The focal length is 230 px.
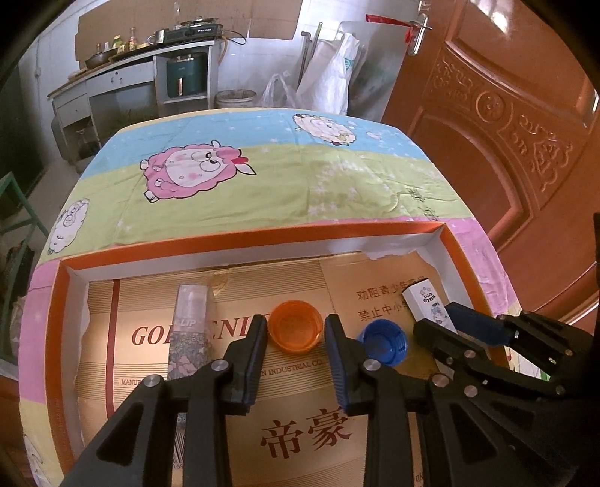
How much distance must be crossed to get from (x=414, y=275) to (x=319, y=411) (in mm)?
124

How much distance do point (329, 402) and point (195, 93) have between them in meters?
1.570

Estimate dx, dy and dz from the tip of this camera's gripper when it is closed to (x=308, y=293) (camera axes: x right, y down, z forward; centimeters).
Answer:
(0.7, -1.5, 1.5)

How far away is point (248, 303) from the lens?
13.5cm

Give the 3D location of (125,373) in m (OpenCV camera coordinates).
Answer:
(-0.101, 0.065, 0.094)

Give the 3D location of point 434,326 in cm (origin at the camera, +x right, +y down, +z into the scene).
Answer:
(8.3, 4.0, 12.0)

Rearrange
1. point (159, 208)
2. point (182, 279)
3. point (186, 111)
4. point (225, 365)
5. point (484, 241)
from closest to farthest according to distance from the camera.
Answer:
point (225, 365)
point (182, 279)
point (159, 208)
point (484, 241)
point (186, 111)

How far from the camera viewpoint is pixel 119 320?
112 mm

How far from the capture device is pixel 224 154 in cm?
22.4

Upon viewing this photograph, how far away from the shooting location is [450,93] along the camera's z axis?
0.410 metres

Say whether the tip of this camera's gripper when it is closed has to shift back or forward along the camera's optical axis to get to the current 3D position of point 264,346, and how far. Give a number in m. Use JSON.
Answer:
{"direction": "back", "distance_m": 0.031}

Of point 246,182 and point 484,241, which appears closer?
point 246,182

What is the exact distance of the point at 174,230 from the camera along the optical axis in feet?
0.528

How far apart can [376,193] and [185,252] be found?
0.192 meters

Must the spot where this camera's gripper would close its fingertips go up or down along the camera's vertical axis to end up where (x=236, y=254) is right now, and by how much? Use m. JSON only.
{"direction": "up", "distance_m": 0.039}

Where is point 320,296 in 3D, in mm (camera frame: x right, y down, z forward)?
(15, 22, 146)

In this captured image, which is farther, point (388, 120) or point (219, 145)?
point (388, 120)

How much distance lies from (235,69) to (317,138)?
1.600 meters

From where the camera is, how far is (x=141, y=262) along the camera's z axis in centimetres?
12.0

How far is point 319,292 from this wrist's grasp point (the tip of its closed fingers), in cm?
2.6

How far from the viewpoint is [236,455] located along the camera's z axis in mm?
83

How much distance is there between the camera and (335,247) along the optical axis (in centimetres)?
15.8

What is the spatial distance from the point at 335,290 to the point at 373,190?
0.443 feet

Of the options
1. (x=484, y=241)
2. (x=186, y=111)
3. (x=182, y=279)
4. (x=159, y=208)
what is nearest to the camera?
(x=182, y=279)

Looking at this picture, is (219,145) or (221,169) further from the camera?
(219,145)

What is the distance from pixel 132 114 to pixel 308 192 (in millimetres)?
1737

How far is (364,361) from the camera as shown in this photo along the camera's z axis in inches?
3.10
